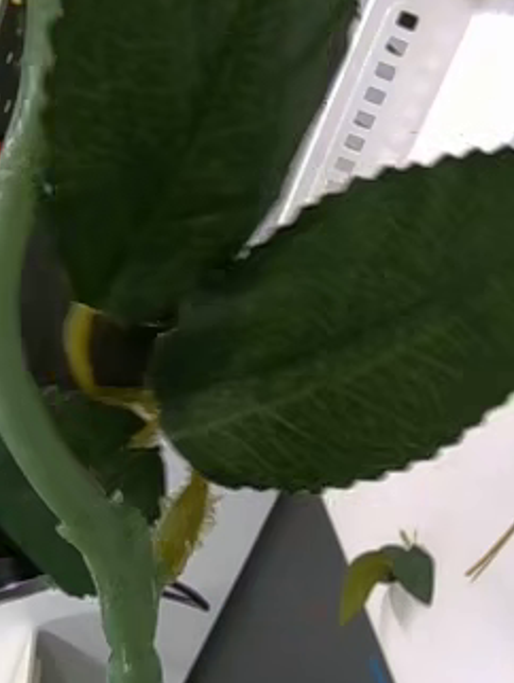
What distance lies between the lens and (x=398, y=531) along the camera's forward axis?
0.74 m

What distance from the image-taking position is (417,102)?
0.93 m

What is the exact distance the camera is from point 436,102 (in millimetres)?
922

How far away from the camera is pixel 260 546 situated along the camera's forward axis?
3.08 metres

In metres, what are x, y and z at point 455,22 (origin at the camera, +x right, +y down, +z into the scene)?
(0.195, -0.316, 0.907)

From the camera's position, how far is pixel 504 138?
30.47 inches

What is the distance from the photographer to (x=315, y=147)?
0.94 m

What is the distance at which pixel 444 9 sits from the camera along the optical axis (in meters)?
0.91

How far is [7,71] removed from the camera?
6.964ft

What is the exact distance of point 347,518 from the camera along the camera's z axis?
0.84 m
